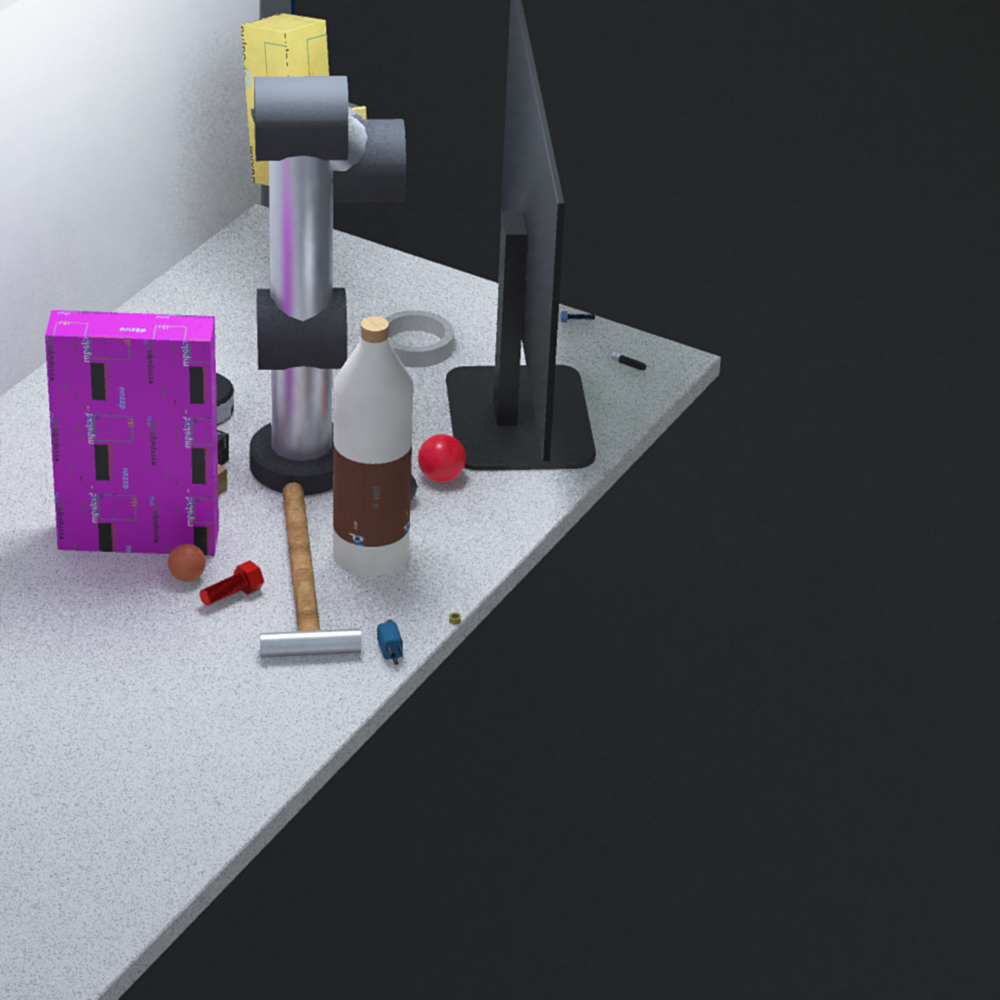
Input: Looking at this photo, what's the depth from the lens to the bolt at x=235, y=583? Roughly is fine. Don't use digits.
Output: three hundred thirty-three centimetres
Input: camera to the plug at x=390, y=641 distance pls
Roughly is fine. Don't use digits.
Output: three hundred twenty-five centimetres
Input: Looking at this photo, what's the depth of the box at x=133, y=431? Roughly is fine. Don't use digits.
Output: three hundred thirty-one centimetres
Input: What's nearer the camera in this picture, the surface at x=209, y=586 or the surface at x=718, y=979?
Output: the surface at x=209, y=586
